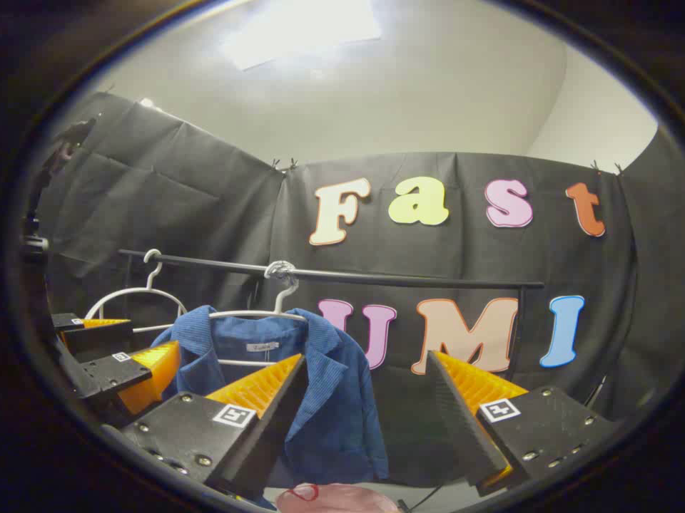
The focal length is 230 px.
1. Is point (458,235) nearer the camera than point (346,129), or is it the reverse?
point (458,235)
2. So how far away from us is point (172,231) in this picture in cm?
69.0
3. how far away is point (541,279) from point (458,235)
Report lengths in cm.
36.4
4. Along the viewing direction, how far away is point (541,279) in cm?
56.2
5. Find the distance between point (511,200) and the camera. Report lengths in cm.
69.4
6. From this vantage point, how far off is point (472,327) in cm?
62.2
